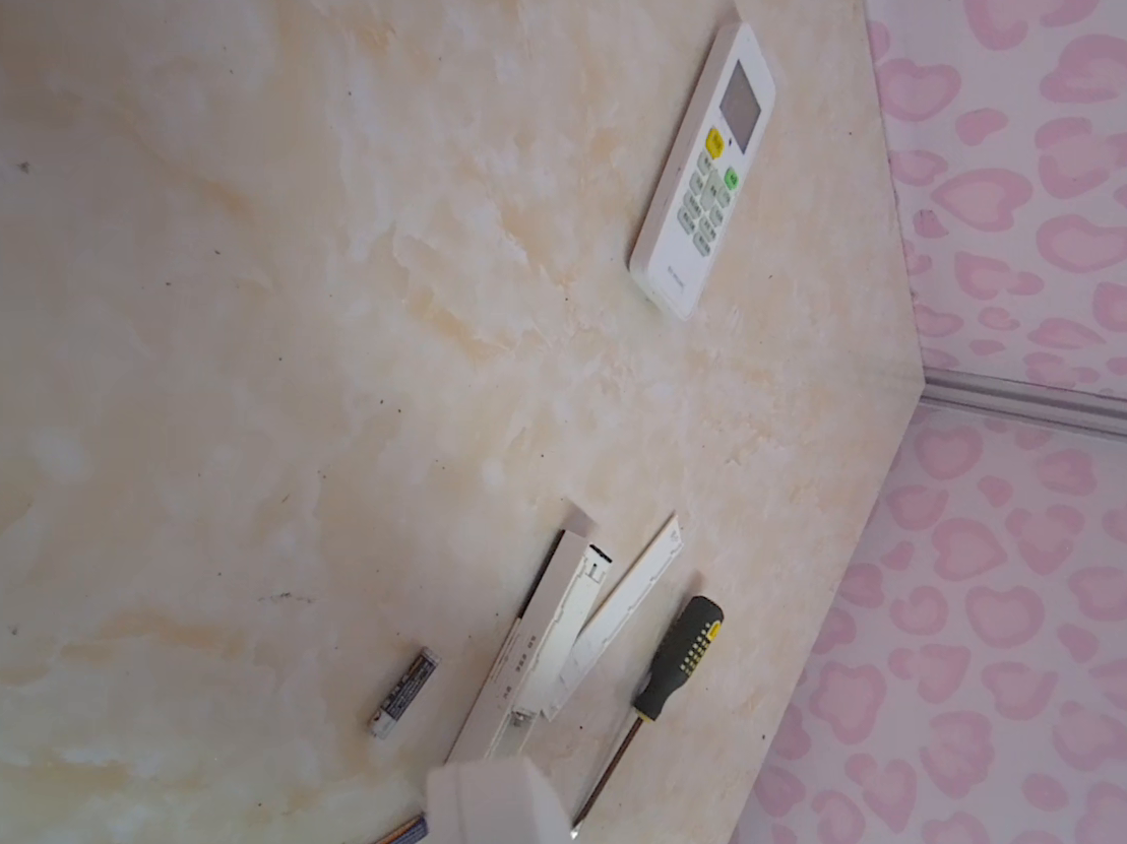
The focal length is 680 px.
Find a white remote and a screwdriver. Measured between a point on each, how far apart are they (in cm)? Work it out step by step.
White remote: at (722, 131), depth ≈ 35.1 cm
Screwdriver: at (688, 639), depth ≈ 48.5 cm
Difference across the image ≈ 26.8 cm
Depth difference = 48.5 - 35.1 = 13.4 cm
Distance = sqrt(difference across the image^2 + depth difference^2) = sqrt(26.8^2 + 13.4^2) = 30.0 cm
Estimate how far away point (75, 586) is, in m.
0.206
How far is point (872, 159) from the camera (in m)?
0.531
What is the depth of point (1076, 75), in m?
0.468
